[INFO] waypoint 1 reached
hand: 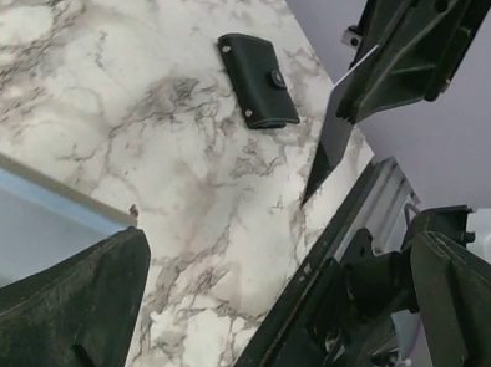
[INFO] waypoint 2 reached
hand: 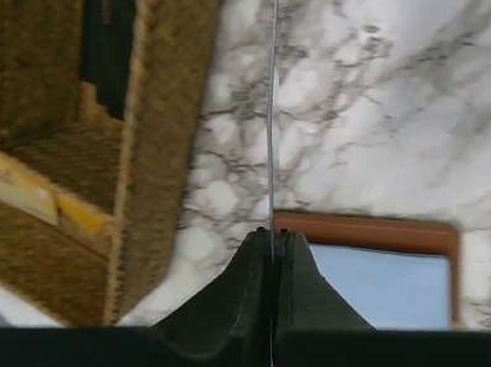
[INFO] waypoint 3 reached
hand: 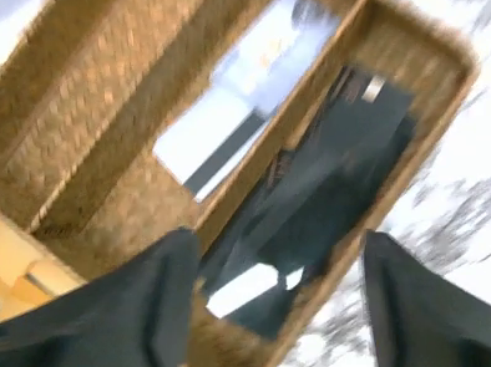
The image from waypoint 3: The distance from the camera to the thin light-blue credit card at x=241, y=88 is thirty-five centimetres.
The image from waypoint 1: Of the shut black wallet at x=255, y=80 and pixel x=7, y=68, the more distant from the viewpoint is the shut black wallet at x=255, y=80.
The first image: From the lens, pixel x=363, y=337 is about fifty centimetres away.
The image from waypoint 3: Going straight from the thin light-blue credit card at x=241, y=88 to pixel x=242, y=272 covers thirteen centimetres.
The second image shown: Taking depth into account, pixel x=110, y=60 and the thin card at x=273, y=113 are ten centimetres apart.
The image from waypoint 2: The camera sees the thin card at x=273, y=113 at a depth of twenty-six centimetres.
